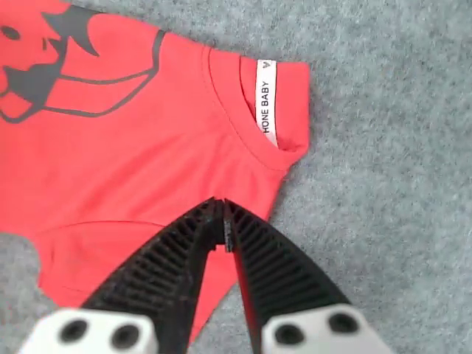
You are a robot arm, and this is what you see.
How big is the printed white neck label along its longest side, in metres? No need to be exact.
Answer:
0.04
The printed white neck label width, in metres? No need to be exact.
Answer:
0.01
